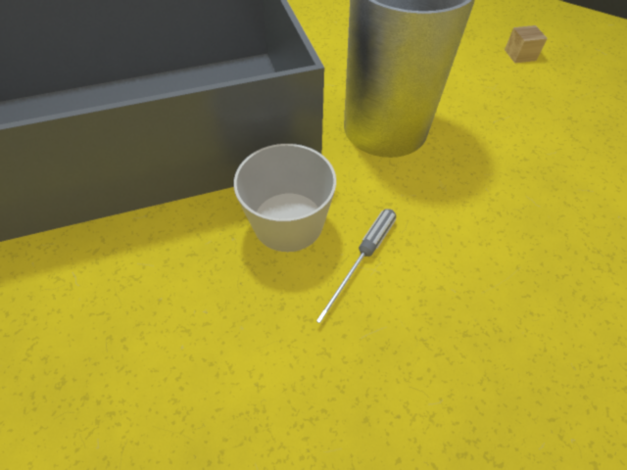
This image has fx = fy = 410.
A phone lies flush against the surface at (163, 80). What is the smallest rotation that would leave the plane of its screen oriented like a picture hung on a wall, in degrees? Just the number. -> 90
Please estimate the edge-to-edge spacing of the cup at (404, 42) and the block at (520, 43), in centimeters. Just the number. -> 15
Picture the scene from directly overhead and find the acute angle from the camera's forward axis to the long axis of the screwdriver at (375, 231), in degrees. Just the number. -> 32
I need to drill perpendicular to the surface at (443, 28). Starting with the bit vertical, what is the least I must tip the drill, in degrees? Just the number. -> 88
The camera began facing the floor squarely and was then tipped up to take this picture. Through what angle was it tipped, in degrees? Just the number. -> 34
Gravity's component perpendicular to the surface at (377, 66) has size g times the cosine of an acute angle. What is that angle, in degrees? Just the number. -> 88
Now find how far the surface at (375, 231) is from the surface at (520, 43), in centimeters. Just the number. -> 31
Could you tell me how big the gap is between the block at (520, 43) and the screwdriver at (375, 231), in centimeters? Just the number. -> 28
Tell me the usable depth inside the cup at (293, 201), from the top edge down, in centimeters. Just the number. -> 5
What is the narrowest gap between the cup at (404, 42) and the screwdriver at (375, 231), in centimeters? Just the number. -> 7
